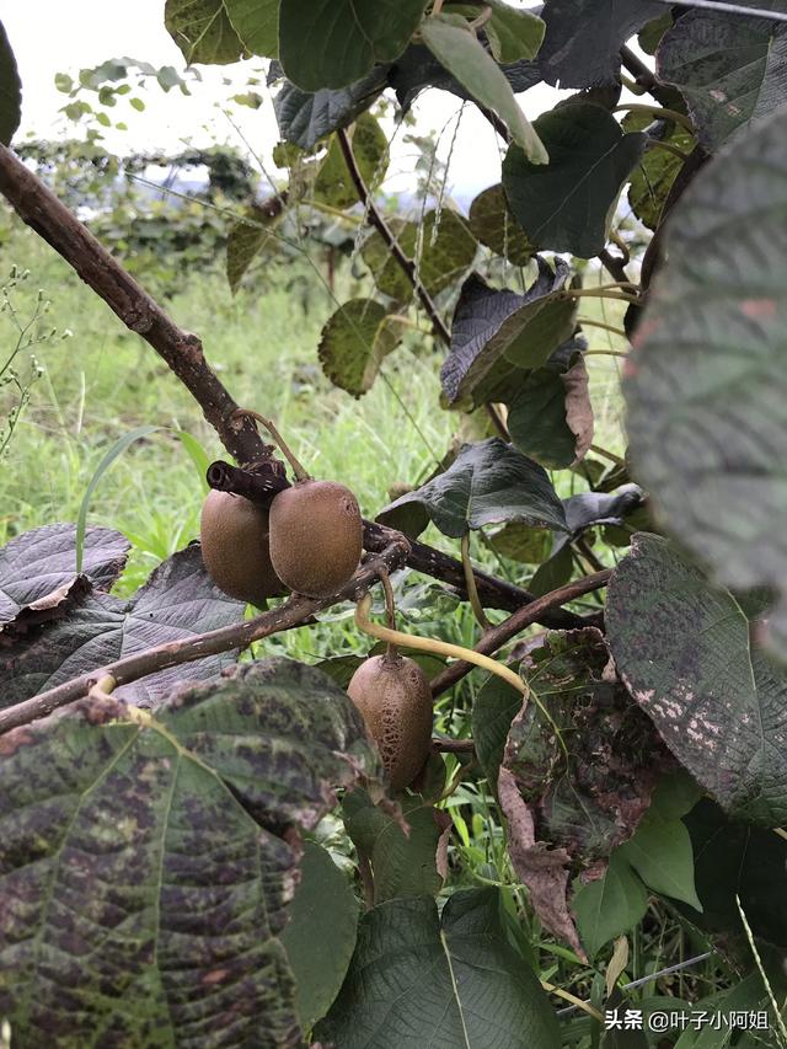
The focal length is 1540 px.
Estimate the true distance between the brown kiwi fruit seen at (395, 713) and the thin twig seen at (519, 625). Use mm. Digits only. 110
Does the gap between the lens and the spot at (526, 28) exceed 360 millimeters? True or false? true
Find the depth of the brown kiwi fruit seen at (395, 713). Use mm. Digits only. 662
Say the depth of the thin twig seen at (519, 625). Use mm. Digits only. 748
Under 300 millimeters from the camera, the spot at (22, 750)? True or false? false
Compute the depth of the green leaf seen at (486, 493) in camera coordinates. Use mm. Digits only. 807
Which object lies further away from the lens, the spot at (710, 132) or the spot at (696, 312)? spot at (710, 132)
